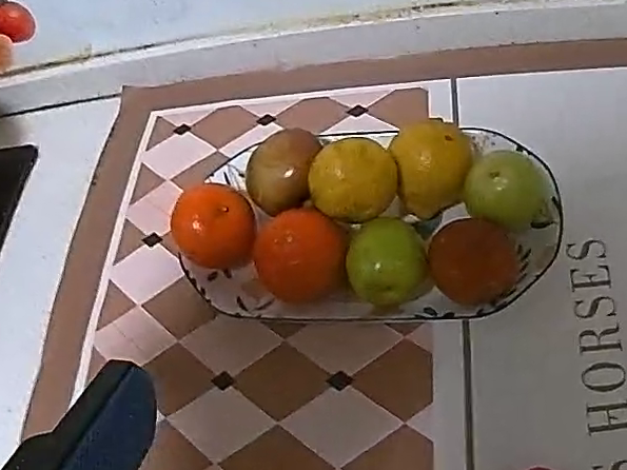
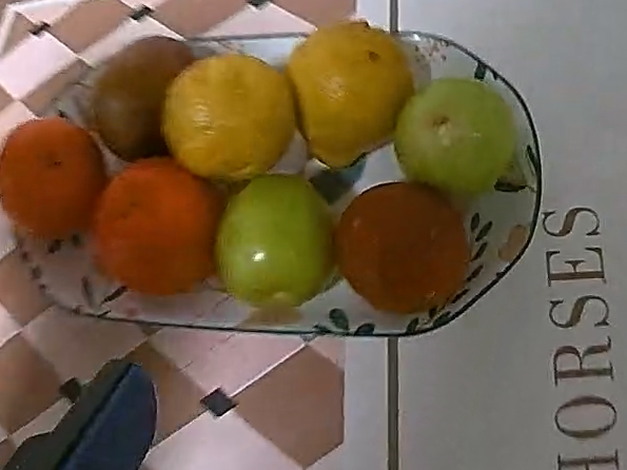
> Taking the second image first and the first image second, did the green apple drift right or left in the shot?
right
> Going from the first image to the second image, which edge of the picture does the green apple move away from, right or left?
right
